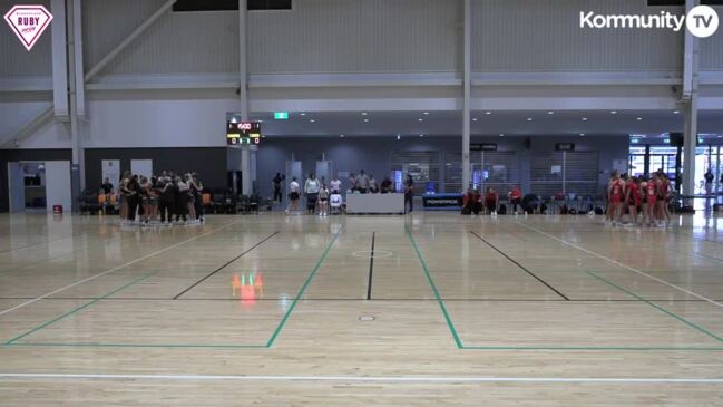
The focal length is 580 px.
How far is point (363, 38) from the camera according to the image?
891 inches

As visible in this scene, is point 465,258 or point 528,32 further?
point 528,32

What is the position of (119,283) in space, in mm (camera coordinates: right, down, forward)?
(-3450, 1145, 8211)

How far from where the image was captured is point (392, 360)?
15.8ft

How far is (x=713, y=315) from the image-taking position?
20.7 feet

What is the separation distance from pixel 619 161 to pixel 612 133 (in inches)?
107

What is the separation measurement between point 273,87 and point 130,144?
6282 mm

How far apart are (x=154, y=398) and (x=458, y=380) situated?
2210 mm

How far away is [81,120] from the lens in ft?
75.7

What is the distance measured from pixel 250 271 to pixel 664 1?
816 inches

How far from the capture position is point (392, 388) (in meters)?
4.21

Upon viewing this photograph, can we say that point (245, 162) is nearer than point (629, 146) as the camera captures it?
Yes

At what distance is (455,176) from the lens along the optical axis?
30719mm

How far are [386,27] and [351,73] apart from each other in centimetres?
223

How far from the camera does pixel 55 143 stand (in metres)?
23.3

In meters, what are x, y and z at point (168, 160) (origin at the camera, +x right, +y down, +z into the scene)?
(-7.81, -1.76, 23.33)

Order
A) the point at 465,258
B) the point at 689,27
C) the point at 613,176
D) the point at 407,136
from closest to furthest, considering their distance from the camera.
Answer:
the point at 465,258, the point at 613,176, the point at 689,27, the point at 407,136

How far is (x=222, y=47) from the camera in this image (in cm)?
2289

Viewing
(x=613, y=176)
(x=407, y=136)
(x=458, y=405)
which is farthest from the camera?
(x=407, y=136)

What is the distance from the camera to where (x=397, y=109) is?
22.8 m

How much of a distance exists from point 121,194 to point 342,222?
682 centimetres

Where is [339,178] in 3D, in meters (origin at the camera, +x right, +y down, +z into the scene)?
(-1.19, -1.31, 30.73)

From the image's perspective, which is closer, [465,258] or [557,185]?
[465,258]
